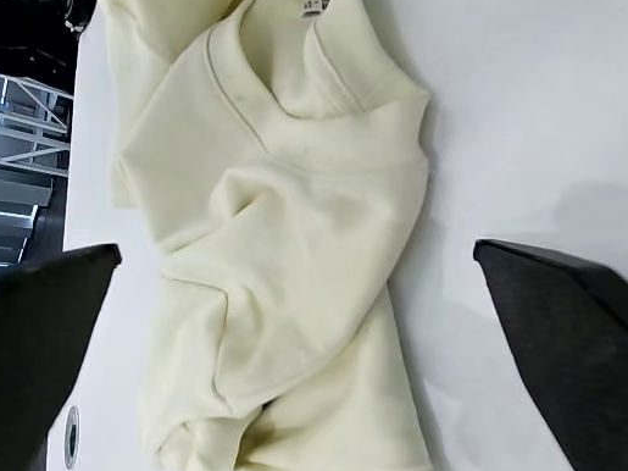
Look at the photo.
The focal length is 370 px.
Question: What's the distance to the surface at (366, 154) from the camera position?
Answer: 128 millimeters

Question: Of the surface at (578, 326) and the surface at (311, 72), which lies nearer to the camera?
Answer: The surface at (578, 326)

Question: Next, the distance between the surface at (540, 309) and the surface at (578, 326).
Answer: 9 millimeters

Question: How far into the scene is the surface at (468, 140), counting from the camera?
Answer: 114 millimeters

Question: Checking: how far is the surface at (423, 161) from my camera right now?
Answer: 119 millimeters

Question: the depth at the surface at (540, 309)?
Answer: 70 millimeters

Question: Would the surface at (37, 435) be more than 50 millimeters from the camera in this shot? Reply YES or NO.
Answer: YES

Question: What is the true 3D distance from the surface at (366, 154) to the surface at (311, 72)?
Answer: 46 millimeters

